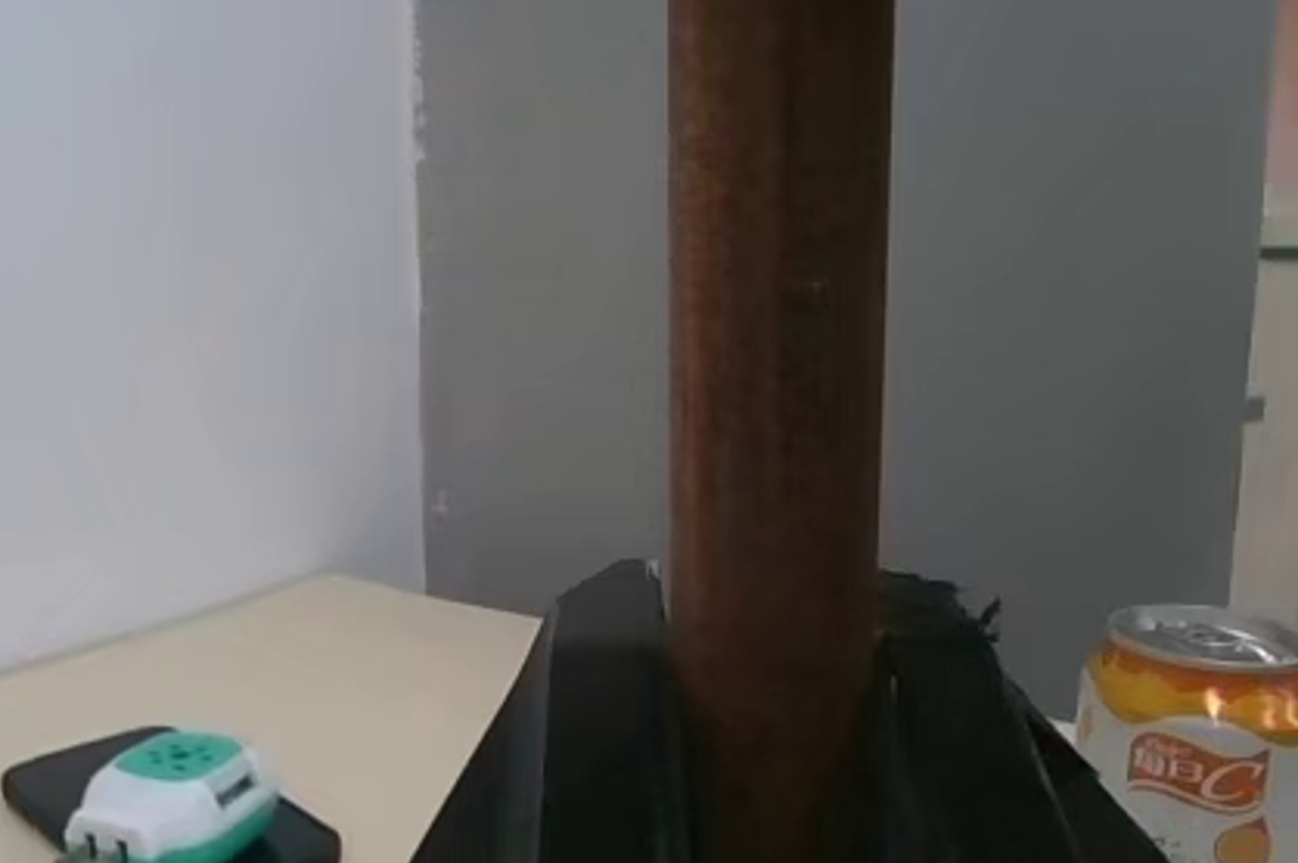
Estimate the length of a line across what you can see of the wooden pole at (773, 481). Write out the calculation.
Actual size ~ 1.2 cm
Endpoints: (672, 481), (877, 481)
Apparent size = 877 - 672 = 205 px
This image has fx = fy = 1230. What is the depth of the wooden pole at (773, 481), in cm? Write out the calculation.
Distance from the camera = focal length * actual size / apparent size = 1230 * 1.2 / 205 = 7.2 cm
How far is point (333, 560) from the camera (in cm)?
85.4
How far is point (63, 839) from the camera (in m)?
0.45
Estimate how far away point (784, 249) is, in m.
0.07
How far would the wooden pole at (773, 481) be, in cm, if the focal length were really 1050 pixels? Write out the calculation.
Distance from the camera = focal length * actual size / apparent size = 1050 * 1.2 / 205 = 6.1 cm
